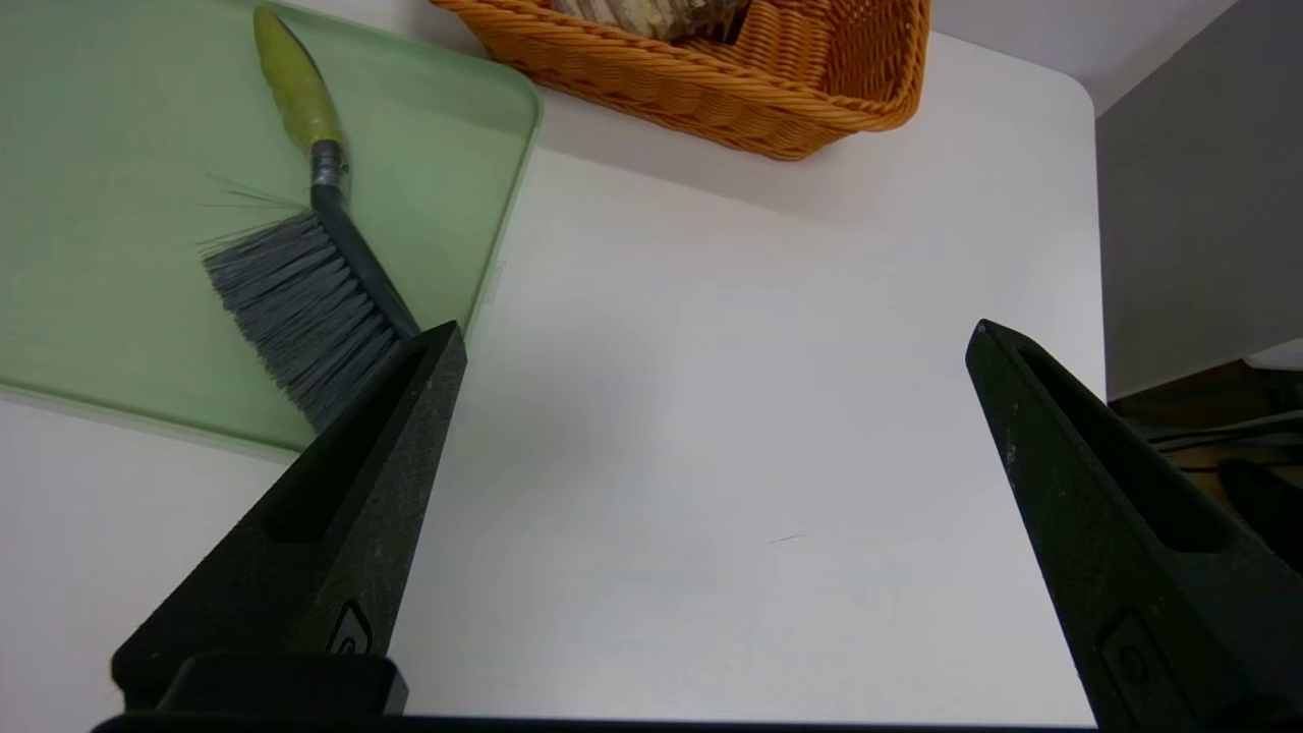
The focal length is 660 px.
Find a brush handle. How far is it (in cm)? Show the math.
Pixel: (300, 95)
Opposite edges: (273, 96), (320, 78)
Size in pixels = √((320 - 273)² + (96 - 78)²) = 50 px
True size ≈ 2.9 cm
Depth = focal length · true size / size in pixels = 660 · 2.9 / 50 = 38.3 cm
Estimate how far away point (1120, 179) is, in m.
0.813
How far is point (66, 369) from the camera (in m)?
0.328
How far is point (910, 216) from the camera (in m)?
0.458
